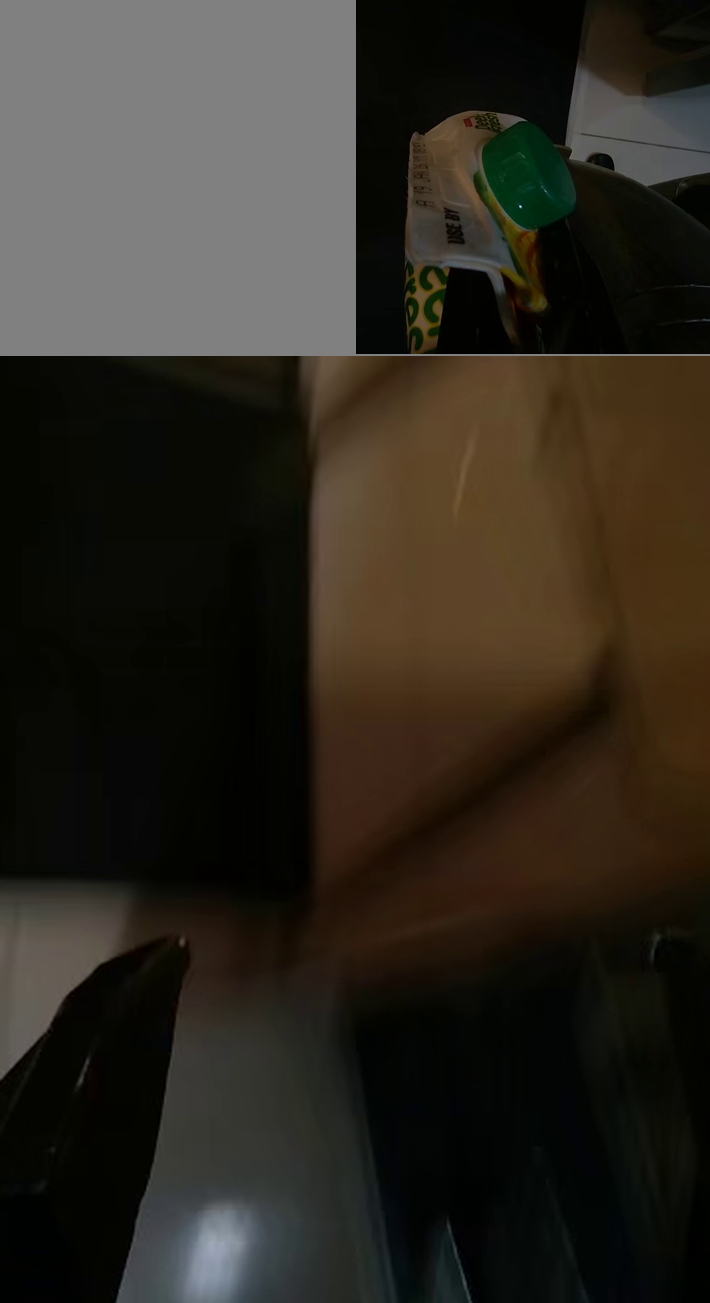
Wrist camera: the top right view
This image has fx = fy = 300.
Query: How far is the round green cap seen at (526, 173) from me, looking through this camera in cm?
Result: 6.9 cm.
Query: Determine whether the round green cap seen at (526, 173) is narrower than 0.9 cm.
Result: No.
